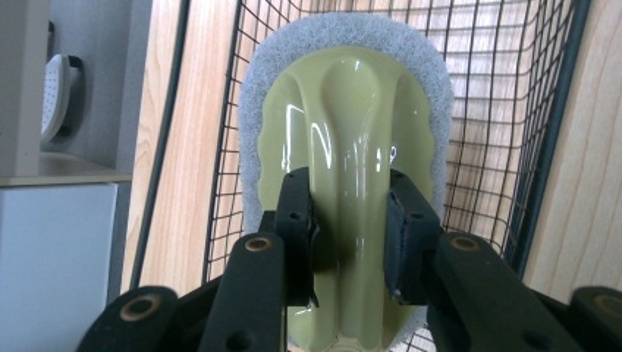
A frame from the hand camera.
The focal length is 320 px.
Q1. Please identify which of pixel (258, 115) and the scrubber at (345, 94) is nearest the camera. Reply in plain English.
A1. the scrubber at (345, 94)

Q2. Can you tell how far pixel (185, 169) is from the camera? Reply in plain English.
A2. 30.2 centimetres.

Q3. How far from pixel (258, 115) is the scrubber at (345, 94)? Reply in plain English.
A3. It comes to 3.8 centimetres.

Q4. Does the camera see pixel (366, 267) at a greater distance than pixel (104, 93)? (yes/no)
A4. no

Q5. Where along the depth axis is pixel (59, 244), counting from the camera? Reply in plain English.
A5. I'd estimate 107.8 centimetres.

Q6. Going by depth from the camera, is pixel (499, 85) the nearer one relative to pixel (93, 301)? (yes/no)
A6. yes

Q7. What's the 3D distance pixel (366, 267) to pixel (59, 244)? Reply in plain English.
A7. approx 133.8 centimetres

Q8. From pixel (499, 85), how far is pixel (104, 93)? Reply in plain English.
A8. It's about 161.6 centimetres.

